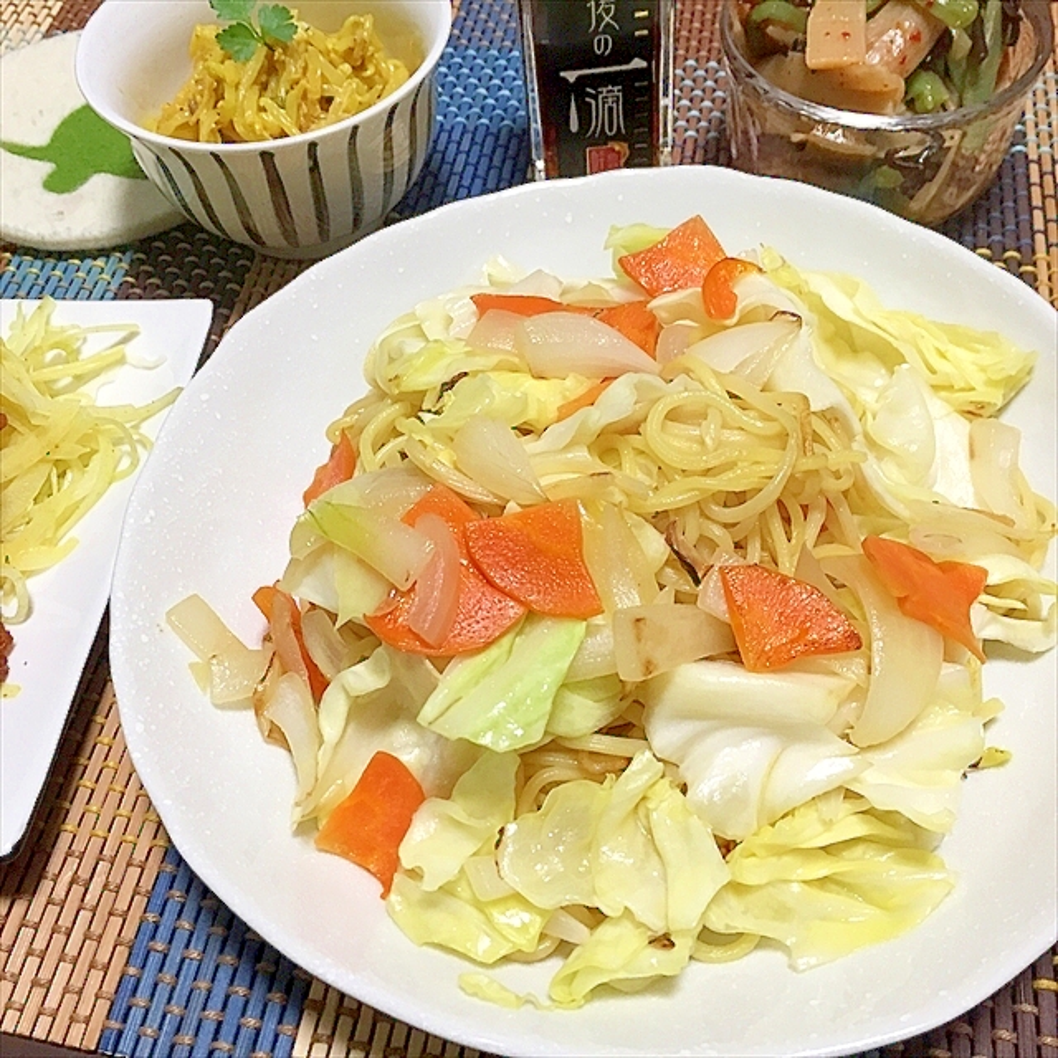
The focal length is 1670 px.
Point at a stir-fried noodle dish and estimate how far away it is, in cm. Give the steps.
Position in the image: (652, 614)
Edges: (295, 805), (1029, 376)
Span in pixels = √((1029 - 295)² + (805 - 376)²) = 850 px
Real span ≈ 21.1 cm
Depth = focal length × real span / span in pixels = 1670 × 21.1 / 850 = 41.5 cm
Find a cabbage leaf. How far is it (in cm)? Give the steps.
Position in the image: (617, 850)
Edges: (501, 838), (723, 862)
Span in pixels = √((723 - 501)² + (862 - 838)²) = 223 px
Real span ≈ 5.3 cm
Depth = focal length × real span / span in pixels = 1670 × 5.3 / 223 = 39.7 cm
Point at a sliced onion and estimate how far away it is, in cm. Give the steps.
Position in the image: (890, 657)
Edges: (862, 556), (905, 726)
Span in pixels = √((905 - 862)² + (726 - 556)²) = 175 px
Real span ≈ 4.3 cm
Depth = focal length × real span / span in pixels = 1670 × 4.3 / 175 = 41.0 cm
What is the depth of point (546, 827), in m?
0.404
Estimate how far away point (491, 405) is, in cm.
43.7
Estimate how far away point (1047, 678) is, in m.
0.436
